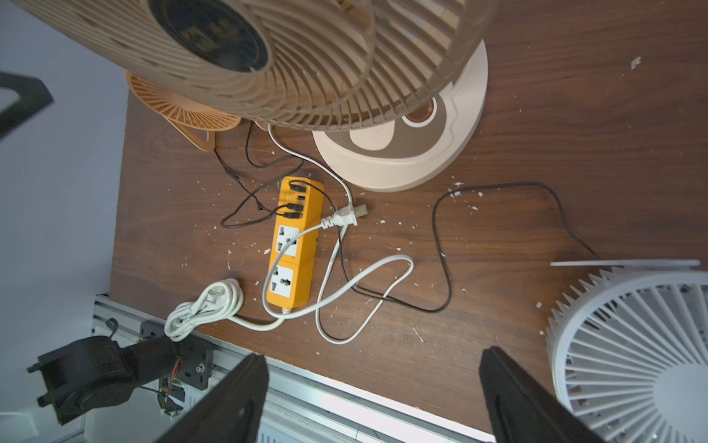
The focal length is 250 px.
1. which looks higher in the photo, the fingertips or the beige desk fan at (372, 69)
the beige desk fan at (372, 69)
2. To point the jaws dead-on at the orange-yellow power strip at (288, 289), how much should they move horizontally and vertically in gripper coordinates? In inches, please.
left by 3.7 inches, down by 4.8 inches
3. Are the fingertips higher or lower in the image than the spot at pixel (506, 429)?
higher
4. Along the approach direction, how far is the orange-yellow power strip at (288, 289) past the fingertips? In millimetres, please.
180 millimetres
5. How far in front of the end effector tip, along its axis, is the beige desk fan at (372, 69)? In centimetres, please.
7.0 centimetres
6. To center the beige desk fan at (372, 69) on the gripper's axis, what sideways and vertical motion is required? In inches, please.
right by 0.1 inches, up by 3.8 inches
